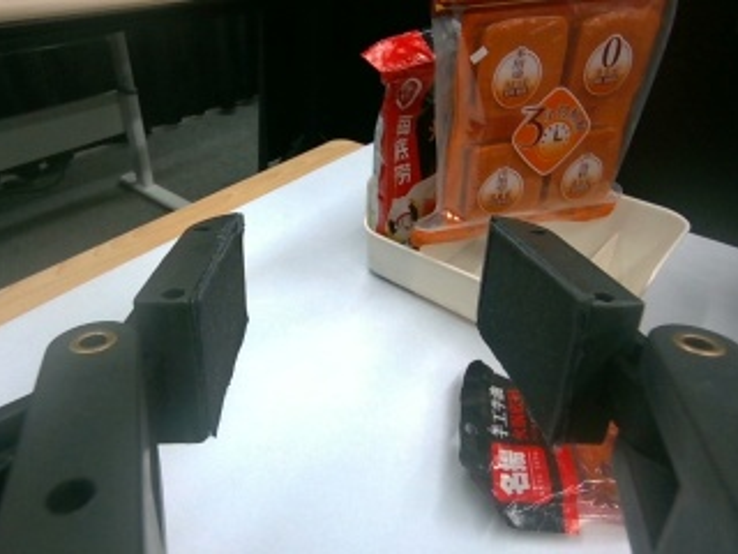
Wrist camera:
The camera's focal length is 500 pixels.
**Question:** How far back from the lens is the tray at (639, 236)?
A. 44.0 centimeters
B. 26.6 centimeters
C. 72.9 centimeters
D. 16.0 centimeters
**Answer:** A. 44.0 centimeters

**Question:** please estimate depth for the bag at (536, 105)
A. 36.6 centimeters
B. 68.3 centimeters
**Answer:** A. 36.6 centimeters

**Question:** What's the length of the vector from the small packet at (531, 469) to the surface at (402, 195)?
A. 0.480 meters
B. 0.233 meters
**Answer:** B. 0.233 meters

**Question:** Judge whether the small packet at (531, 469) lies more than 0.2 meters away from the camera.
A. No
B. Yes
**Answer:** B. Yes

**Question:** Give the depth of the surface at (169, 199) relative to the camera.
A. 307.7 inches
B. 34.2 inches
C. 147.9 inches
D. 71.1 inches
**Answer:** D. 71.1 inches

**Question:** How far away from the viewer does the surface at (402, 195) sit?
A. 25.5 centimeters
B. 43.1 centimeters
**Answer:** B. 43.1 centimeters

